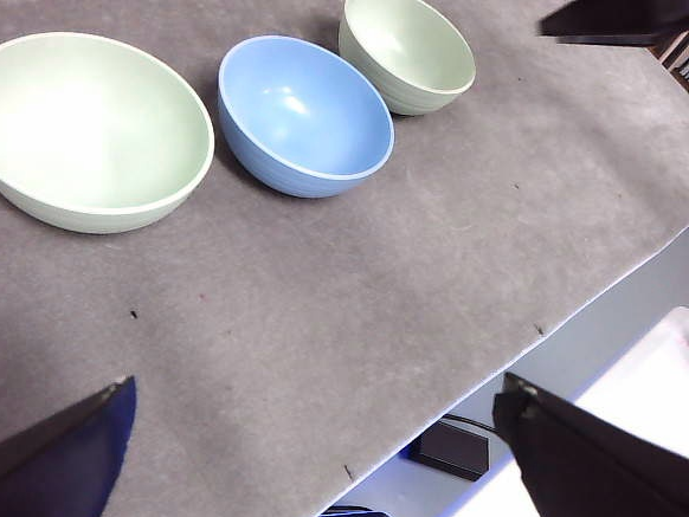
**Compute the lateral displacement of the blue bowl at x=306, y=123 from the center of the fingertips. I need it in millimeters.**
11mm left

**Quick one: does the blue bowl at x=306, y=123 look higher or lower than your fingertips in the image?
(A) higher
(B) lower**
A

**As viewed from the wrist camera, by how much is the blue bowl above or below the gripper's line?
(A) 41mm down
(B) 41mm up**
B

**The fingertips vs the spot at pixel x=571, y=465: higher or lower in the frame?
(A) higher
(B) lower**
A

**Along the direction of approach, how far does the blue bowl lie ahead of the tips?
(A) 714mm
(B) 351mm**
B

